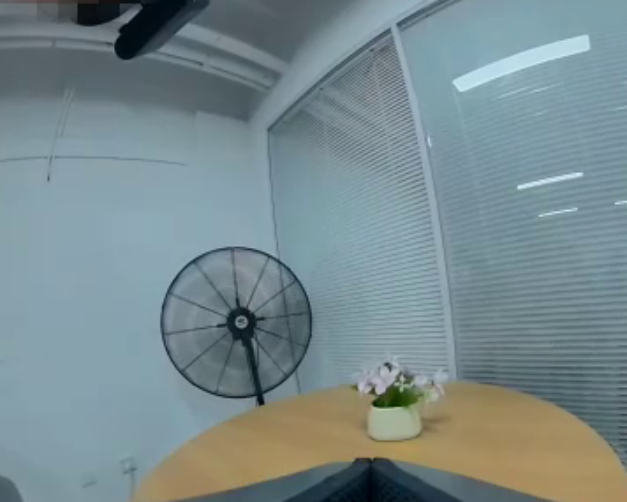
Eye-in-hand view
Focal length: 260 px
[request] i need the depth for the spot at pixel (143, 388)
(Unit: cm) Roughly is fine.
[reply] about 128cm
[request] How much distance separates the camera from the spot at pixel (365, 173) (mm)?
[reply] about 1241mm
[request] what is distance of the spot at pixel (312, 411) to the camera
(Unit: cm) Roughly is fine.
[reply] about 70cm
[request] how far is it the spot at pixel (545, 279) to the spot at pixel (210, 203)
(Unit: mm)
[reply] about 1837mm
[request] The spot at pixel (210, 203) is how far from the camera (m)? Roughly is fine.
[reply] about 1.80m
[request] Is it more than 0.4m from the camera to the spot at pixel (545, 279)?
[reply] yes
